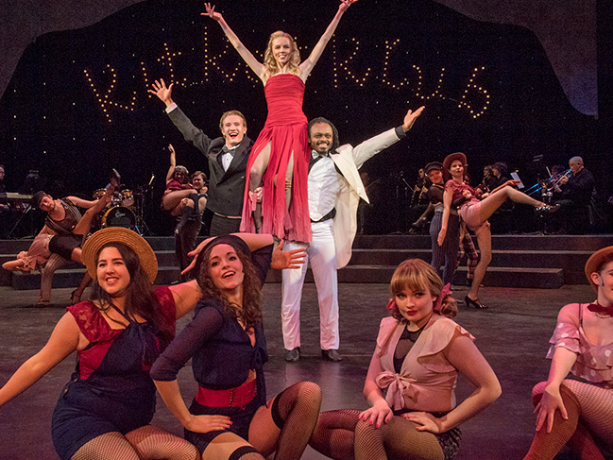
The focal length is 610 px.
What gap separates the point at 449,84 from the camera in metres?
11.0

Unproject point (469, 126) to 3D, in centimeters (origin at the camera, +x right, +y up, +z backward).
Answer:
(297, 189, -1117)

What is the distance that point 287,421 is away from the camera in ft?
6.58

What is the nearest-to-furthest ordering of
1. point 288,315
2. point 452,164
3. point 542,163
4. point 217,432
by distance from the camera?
point 217,432, point 288,315, point 452,164, point 542,163

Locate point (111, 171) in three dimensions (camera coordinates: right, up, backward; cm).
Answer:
(-369, 111, -1155)

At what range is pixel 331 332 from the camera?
12.0 ft

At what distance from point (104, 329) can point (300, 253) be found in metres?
0.94

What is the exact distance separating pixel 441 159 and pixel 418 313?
973cm

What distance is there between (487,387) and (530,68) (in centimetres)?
994

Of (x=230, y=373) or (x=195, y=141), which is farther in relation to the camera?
(x=195, y=141)

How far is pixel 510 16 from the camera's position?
1024 centimetres

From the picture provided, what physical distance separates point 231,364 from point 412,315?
2.05 ft

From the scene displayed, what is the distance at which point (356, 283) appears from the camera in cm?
809

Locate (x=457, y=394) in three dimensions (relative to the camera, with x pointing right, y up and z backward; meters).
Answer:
(0.71, -0.78, -2.90)

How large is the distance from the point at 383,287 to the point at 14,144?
7443 millimetres

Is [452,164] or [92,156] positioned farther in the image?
[92,156]

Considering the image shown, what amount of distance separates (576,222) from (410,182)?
310 cm

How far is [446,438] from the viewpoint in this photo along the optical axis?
205cm

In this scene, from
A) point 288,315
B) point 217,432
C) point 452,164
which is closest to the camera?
point 217,432

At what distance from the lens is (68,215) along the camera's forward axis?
5741 millimetres

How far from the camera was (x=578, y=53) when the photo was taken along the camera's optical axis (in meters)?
10.3

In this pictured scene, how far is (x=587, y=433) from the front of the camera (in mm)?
2120

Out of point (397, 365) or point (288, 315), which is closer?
point (397, 365)
